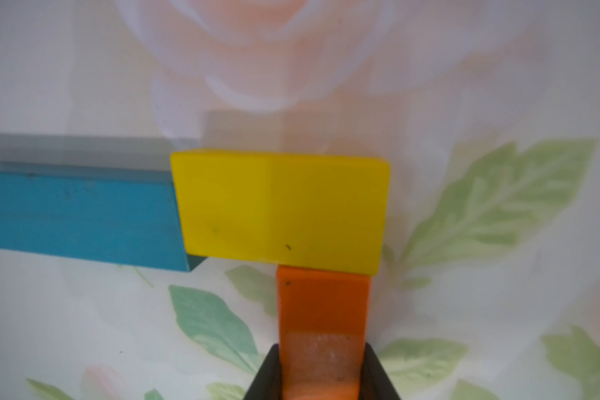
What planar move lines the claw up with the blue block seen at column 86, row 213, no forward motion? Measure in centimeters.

The offset is 8 centimeters left and 5 centimeters up.

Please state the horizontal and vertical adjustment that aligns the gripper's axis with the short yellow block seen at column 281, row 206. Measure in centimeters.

Roughly 1 centimeter left and 6 centimeters up.

